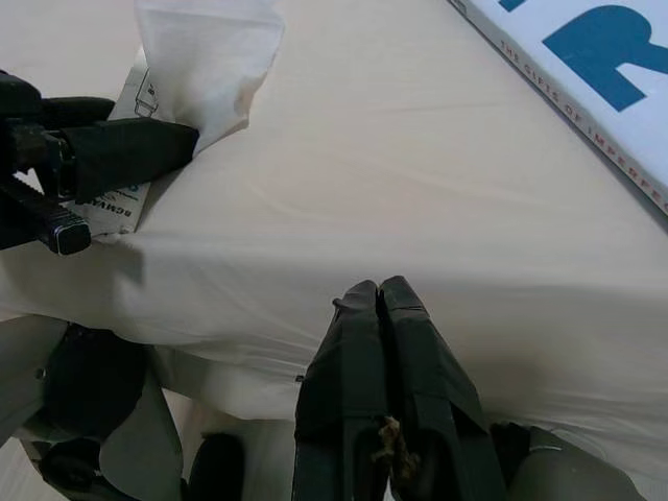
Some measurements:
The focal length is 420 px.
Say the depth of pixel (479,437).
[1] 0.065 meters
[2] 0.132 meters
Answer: 1
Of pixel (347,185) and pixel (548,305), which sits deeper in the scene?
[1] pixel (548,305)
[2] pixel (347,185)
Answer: 2
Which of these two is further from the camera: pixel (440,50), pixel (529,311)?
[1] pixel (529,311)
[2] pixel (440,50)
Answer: 2
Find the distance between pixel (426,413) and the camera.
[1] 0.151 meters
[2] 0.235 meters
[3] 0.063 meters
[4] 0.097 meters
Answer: 3
